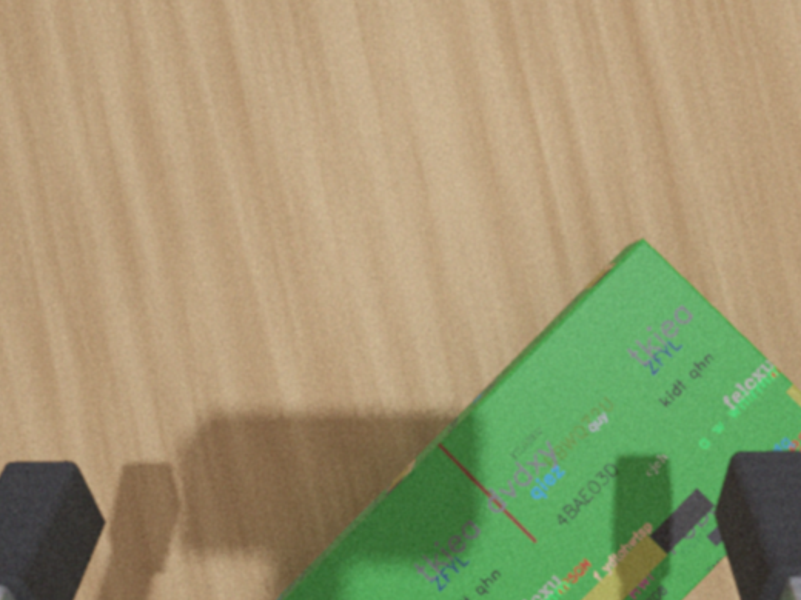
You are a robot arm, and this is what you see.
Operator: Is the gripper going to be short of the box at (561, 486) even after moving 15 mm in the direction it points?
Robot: yep
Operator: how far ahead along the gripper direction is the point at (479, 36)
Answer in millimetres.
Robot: 125 mm
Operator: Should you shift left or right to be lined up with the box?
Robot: right
